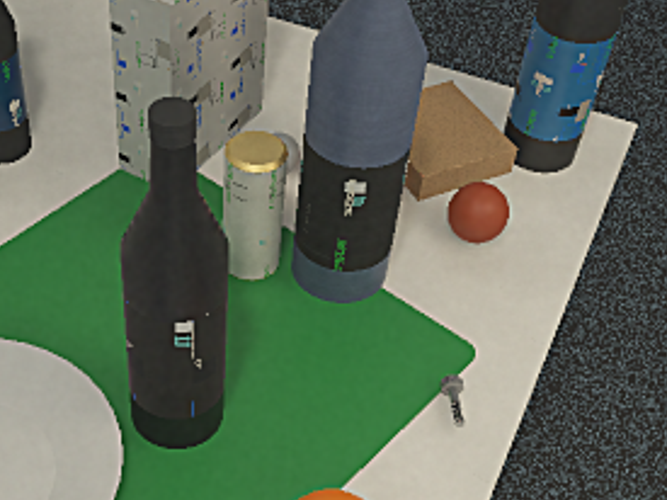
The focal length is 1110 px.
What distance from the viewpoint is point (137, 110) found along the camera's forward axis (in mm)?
1040

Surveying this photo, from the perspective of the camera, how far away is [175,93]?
1.010m

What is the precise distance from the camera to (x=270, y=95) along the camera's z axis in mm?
1211

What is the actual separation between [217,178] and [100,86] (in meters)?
0.193

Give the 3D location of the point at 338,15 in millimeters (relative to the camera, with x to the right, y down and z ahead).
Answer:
(2, -171, 845)

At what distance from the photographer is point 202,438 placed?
869 mm

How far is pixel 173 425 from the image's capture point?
845 mm

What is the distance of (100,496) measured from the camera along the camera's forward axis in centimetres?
80.5

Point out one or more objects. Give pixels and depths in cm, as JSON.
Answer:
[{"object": "bottle", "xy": [576, 27], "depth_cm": 104.3}, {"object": "box", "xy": [454, 144], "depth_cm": 112.6}]

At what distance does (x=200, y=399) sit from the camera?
0.832 metres

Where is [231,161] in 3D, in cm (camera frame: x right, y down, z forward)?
(-8.5, -7.2, 92.2)

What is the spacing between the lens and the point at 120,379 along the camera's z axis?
912mm
